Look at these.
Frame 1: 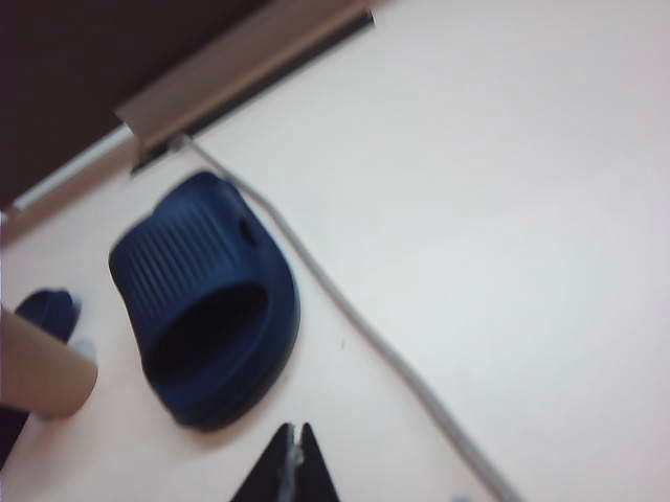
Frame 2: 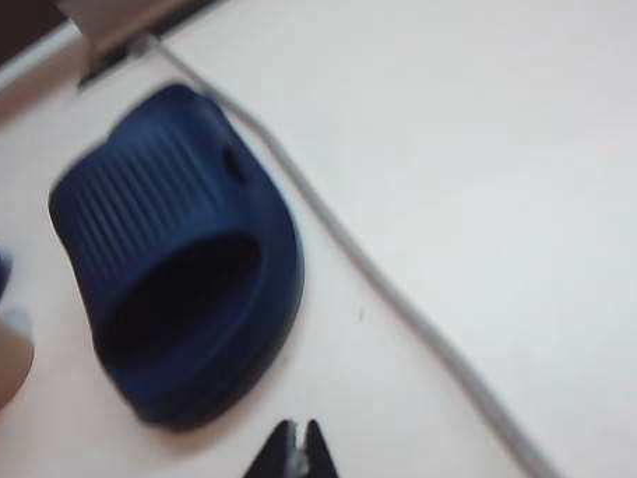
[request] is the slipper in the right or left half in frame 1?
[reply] left
